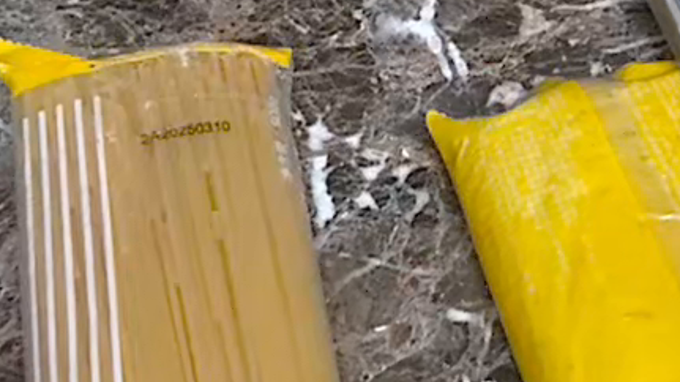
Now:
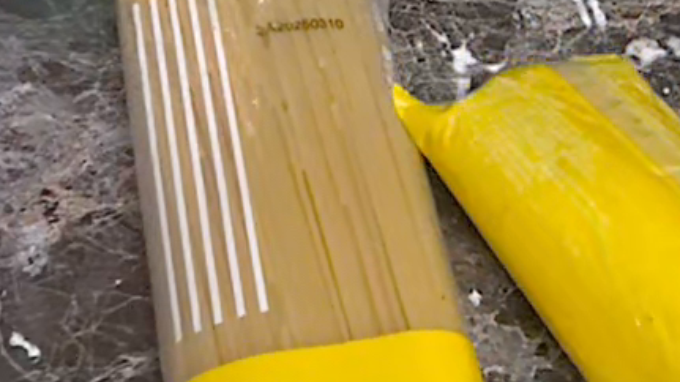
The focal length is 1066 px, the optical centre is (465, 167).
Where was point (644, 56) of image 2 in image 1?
[508, 101]
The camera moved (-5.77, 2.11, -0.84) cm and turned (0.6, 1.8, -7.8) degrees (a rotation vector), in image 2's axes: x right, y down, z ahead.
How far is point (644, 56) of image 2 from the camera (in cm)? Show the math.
Match in image 1: (508, 101)
Lens distortion: small
Without the rotation = (508, 101) rotated by (-0.6, -1.8, 7.8) degrees = (482, 116)
Shift in x = 482 - 644 = -162 px
Pixels from centre = 482 - 465 = 17 px
Depth = (focal length * move right - pixels from centre * move ahead) / shift = (1066 * (-5.77) - 17 * (-0.84)) / (-162) = (-6150.82 - (-14.28)) / (-162) = -6136.54 / (-162) = 37.9 cm
